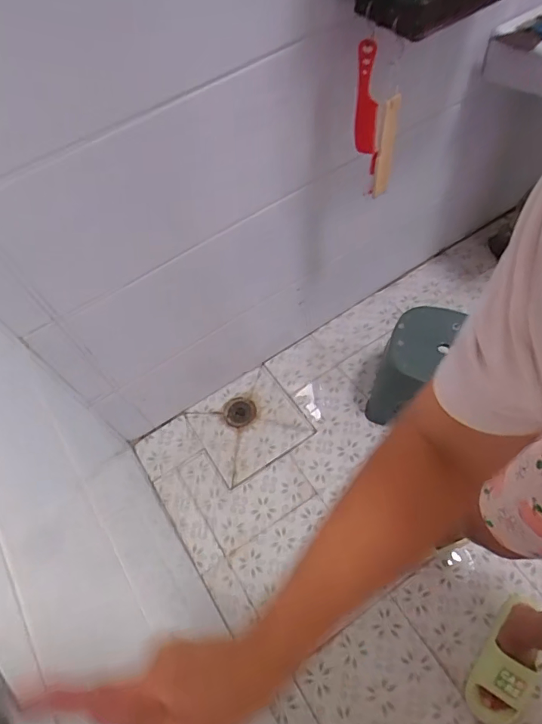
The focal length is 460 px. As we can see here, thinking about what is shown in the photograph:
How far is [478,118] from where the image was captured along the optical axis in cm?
133.4

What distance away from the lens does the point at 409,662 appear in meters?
1.148

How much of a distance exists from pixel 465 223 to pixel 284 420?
1.045 m

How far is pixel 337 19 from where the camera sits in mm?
844

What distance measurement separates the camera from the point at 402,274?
174.8 centimetres

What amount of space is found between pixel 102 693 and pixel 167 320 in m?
0.965

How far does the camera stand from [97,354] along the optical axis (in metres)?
1.102

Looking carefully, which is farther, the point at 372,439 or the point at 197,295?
the point at 372,439

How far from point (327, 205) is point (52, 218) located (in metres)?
0.701

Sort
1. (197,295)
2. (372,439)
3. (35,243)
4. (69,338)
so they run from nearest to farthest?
1. (35,243)
2. (69,338)
3. (197,295)
4. (372,439)

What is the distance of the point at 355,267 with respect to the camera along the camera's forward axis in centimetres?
154.8

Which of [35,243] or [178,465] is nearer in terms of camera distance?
[35,243]

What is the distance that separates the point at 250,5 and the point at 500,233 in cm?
143.4

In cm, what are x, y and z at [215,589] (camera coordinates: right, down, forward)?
(-14.5, 59.6, 120.0)

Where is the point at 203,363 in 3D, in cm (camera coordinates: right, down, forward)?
(-20.7, 0.6, 140.2)

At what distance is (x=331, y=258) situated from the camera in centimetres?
142.2

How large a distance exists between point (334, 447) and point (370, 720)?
0.673 metres

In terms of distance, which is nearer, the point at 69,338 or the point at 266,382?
the point at 69,338

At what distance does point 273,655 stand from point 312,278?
3.951 feet

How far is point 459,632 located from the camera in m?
1.156

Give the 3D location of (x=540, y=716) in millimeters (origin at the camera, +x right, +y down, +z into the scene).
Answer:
(620, 815, 1056)

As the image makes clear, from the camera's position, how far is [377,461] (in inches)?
14.98

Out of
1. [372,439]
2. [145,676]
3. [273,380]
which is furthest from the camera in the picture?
[273,380]
